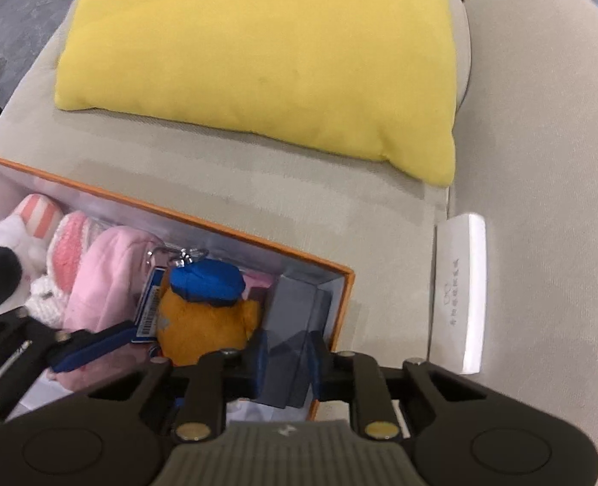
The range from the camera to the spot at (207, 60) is 0.210 metres.
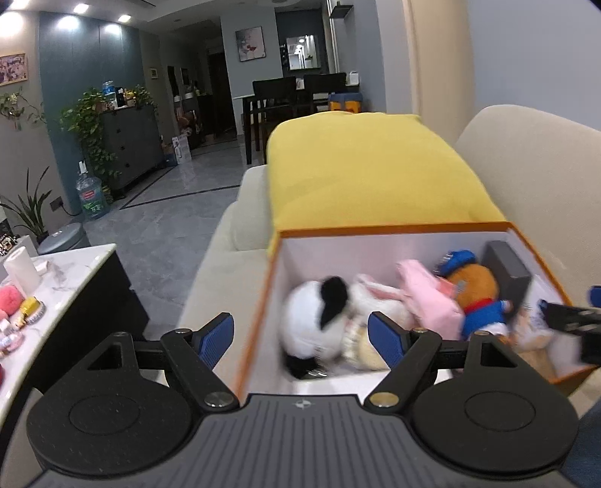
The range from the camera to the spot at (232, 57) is 2.833 metres.
